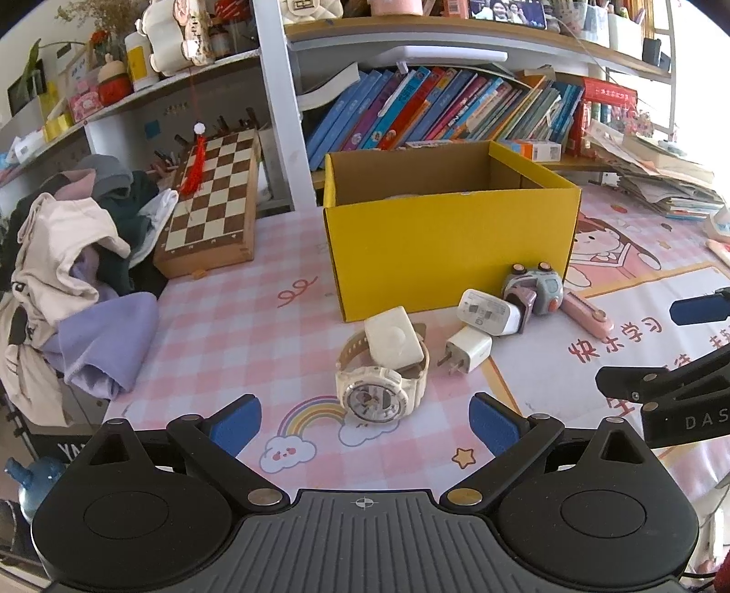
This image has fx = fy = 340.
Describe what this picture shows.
A robot gripper is over a pink checked tabletop holding a yellow box, a watch and several small gadgets, with a pile of clothes to the left and shelves of books behind.

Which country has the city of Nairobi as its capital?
Kenya

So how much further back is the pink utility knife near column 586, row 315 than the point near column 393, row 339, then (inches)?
1.8 in

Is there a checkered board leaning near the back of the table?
Yes, a brown and white checkered board is leaning there.

